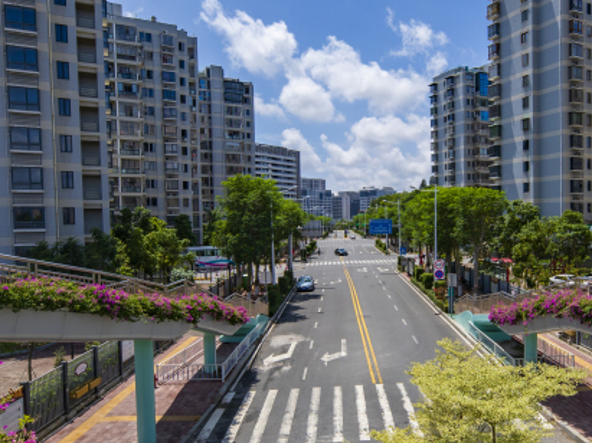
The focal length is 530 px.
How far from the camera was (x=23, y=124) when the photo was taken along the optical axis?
3946 cm

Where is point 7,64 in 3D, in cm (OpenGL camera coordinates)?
(-1791, 1009, -3906)

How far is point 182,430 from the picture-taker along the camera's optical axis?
1936 centimetres

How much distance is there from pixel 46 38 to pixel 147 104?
127 ft

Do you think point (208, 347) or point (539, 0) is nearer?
point (208, 347)

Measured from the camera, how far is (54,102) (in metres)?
41.4

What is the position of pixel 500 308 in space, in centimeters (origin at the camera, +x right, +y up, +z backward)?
(736, -312, -1759)

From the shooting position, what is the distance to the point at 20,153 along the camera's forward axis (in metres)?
39.2

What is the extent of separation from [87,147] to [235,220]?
40.2ft

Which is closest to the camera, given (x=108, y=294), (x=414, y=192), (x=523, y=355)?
(x=108, y=294)

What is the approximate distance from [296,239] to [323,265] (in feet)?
20.2

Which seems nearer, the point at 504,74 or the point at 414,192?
the point at 504,74

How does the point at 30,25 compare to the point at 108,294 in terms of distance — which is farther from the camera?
the point at 30,25

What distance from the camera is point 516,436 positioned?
8656 millimetres

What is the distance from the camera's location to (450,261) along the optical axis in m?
47.2

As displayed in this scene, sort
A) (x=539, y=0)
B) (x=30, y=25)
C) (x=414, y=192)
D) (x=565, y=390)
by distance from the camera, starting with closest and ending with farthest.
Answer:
1. (x=565, y=390)
2. (x=30, y=25)
3. (x=539, y=0)
4. (x=414, y=192)

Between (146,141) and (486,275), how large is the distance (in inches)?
1936

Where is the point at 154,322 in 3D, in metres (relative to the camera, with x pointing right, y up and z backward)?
(-3.91, -3.10, -16.78)

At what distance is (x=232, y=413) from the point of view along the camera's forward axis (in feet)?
68.6

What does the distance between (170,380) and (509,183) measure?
1807 inches

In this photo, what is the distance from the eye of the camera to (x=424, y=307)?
4110 cm

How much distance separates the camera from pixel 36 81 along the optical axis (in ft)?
130

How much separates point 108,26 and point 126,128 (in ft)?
49.9
